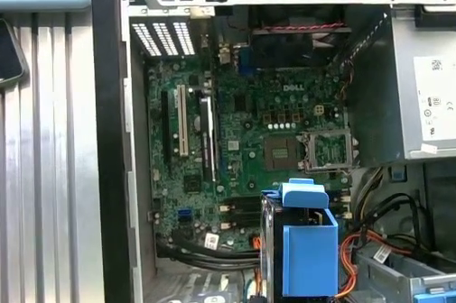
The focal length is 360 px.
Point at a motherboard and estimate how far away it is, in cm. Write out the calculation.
Location: (235, 130)
Edges: (151, 155), (352, 147)
Apparent size = sqrt((352 - 151)^2 + (155 - 147)^2) = 201 px
True size: about 24.4 cm
Depth = focal length * true size / apparent size = 360 * 24.4 / 201 = 43.7 cm
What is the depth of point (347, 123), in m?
0.459
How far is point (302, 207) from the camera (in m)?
0.138
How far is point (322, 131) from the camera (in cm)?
44.9
